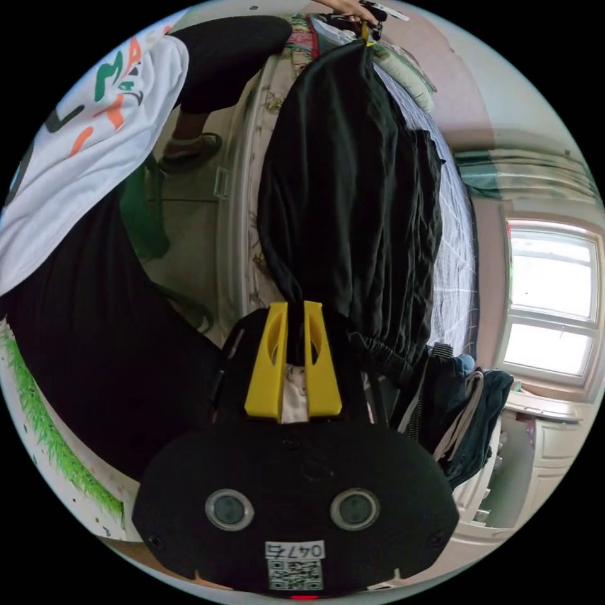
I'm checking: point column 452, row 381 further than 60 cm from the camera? no
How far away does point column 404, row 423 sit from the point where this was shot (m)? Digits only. 0.334
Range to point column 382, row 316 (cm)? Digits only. 24.0
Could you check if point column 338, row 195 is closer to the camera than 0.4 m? yes
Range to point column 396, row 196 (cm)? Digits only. 25.7
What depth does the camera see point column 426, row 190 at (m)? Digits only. 0.341
